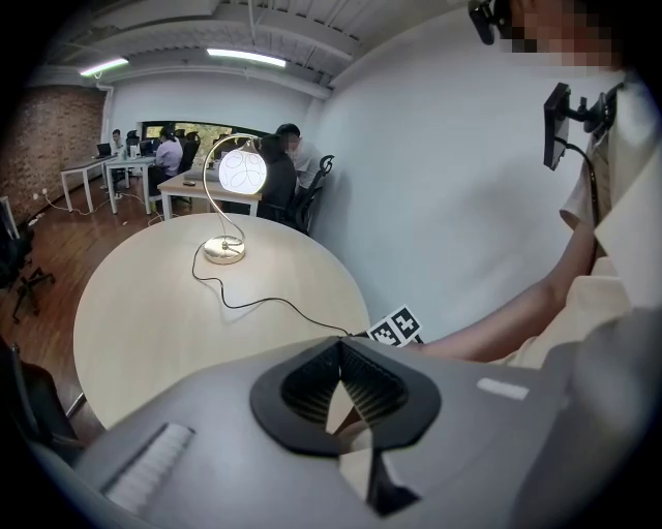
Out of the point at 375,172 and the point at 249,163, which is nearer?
the point at 249,163

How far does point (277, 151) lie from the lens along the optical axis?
1.141m

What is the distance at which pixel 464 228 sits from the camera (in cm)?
52.2

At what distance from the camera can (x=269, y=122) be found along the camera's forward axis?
2543 mm

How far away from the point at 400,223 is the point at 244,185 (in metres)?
0.776

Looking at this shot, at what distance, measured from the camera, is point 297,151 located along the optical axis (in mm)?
1465

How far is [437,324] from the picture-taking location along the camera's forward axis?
0.589m

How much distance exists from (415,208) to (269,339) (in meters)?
0.856

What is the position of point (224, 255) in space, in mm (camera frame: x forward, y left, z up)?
(472, 368, 21)

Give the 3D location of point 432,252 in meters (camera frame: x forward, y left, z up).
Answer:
(0.649, -0.462, 0.043)

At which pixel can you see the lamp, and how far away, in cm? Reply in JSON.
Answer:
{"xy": [242, 170], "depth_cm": 32.8}

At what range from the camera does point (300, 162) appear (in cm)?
154.6

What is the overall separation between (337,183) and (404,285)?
4.153 feet

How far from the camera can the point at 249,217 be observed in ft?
2.558

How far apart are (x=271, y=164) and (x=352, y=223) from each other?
841mm

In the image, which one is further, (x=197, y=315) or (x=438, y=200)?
(x=438, y=200)

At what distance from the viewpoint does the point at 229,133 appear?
96.30 inches

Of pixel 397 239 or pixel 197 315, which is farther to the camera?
pixel 397 239
